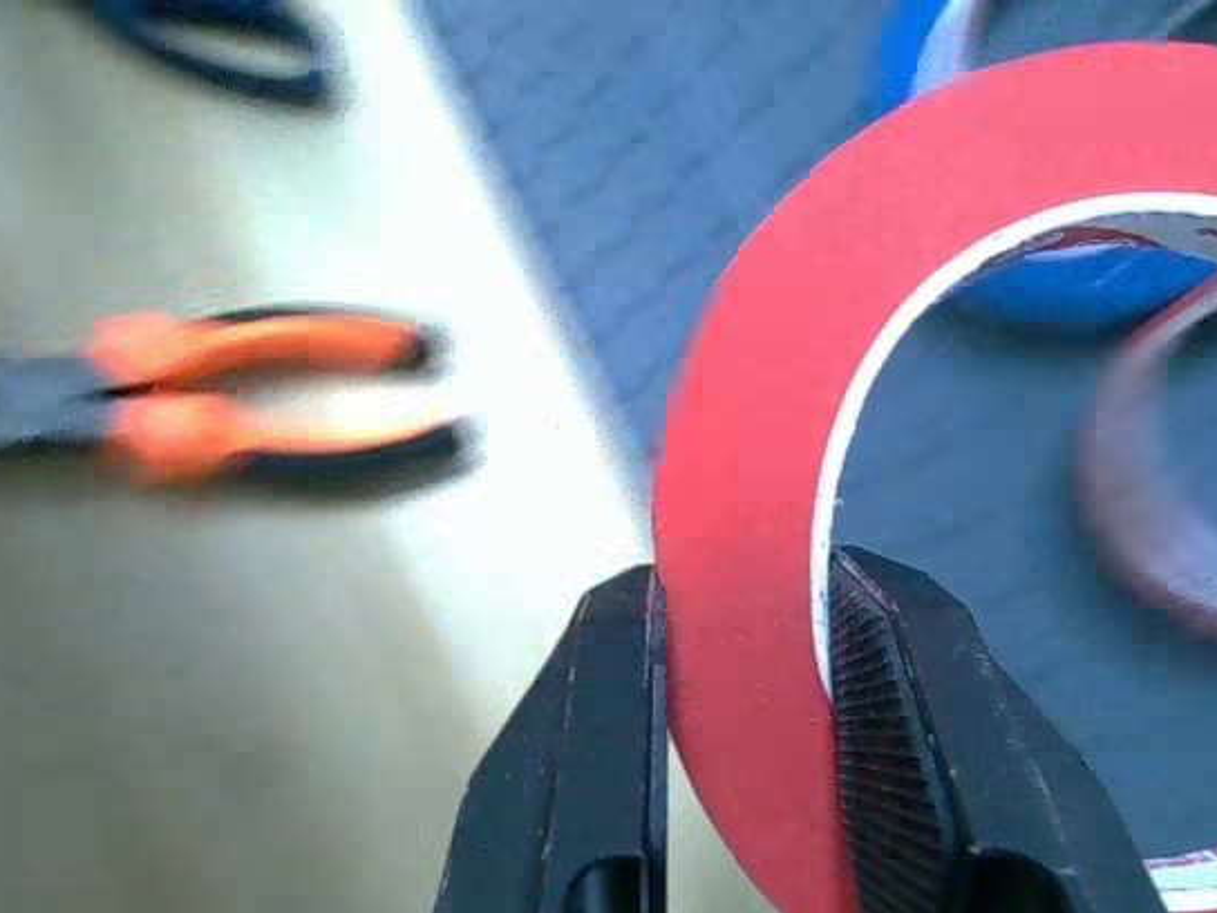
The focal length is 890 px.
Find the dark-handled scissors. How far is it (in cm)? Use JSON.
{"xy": [157, 34], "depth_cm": 27.9}
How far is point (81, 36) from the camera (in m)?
0.267
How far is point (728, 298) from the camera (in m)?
0.093
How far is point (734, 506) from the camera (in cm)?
9.0
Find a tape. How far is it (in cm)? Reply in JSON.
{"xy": [1215, 155], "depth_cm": 9.3}
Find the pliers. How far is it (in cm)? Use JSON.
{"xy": [126, 397], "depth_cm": 21.6}
